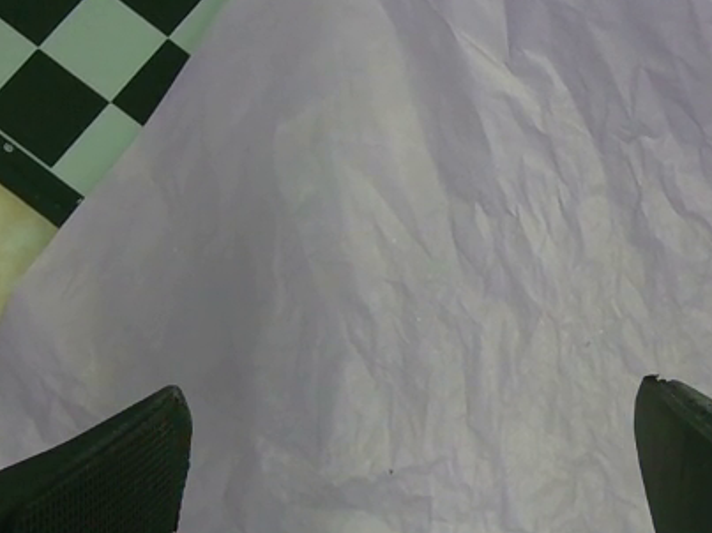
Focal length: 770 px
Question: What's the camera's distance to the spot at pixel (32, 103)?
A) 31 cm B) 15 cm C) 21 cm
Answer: A

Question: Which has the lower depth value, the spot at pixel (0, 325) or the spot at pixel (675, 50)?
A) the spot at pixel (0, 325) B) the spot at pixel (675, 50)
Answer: A

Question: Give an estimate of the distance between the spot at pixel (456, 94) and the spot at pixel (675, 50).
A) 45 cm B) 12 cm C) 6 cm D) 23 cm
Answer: B

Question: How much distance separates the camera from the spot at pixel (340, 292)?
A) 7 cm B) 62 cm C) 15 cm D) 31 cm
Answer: D

